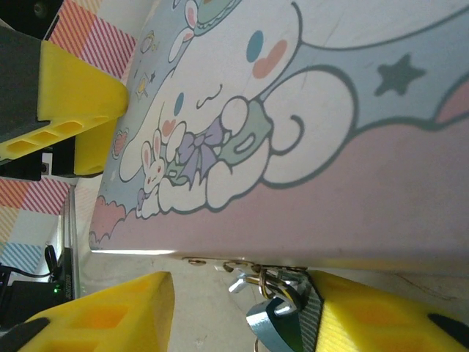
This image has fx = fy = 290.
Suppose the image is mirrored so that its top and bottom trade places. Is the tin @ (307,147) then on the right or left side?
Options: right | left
right
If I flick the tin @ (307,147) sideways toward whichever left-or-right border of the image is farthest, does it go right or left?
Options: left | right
left
